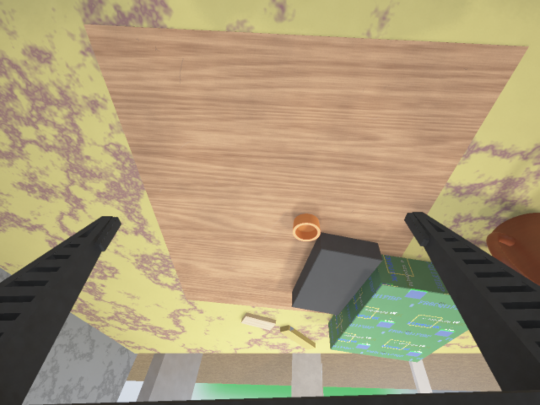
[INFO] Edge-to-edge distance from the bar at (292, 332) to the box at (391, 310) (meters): 0.074m
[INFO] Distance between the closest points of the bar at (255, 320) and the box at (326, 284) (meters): 0.115m
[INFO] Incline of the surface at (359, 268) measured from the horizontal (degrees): 0 degrees
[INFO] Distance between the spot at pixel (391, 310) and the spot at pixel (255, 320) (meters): 0.257m
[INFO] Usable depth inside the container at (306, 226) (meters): 0.012m
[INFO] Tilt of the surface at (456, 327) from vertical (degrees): 90 degrees
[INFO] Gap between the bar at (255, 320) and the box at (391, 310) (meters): 0.100m
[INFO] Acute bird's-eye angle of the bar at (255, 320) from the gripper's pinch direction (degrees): 20 degrees
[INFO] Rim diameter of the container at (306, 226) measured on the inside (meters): 0.027m
